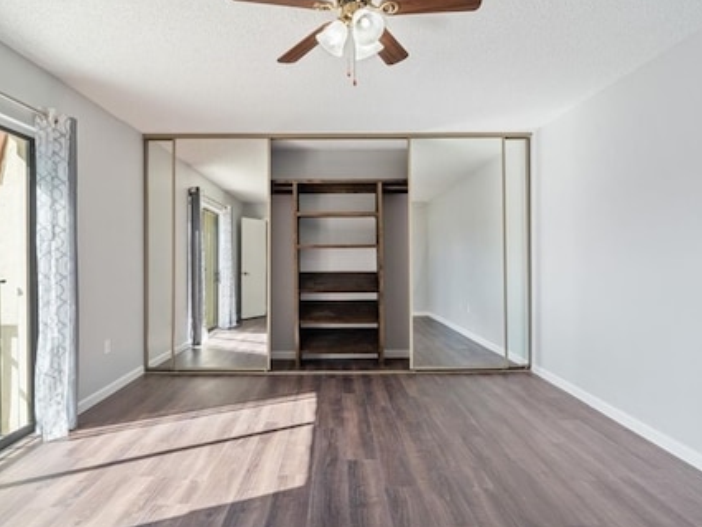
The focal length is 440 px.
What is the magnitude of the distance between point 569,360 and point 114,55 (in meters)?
3.97

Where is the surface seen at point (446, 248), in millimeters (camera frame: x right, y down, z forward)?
(1035, -159, 4851)

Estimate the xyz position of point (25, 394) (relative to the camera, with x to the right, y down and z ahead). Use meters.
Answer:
(-2.12, 0.85, 2.81)

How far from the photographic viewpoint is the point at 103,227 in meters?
3.49

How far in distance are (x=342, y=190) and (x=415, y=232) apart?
92 cm

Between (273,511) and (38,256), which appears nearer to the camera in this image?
(273,511)

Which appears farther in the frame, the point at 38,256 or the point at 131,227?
the point at 131,227

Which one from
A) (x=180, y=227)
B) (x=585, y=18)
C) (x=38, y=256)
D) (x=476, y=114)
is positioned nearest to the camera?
(x=585, y=18)

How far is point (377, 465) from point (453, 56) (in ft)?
7.92

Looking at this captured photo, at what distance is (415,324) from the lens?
4.44m

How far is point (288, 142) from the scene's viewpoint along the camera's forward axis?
175 inches

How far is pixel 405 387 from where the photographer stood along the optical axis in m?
3.85

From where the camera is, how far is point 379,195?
15.0ft

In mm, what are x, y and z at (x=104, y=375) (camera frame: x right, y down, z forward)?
(-1998, 911, 3519)

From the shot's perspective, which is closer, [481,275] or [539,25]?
[539,25]

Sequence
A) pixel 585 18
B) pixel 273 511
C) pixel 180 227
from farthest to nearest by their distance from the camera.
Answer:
pixel 180 227
pixel 585 18
pixel 273 511

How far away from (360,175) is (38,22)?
3.10 metres

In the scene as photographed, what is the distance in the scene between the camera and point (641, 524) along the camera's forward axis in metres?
1.89

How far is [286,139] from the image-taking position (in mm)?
4288

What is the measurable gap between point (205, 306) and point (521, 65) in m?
3.86

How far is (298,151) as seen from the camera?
4.74 meters

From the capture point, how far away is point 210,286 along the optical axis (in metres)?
5.11

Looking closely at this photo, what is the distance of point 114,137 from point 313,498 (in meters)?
3.26
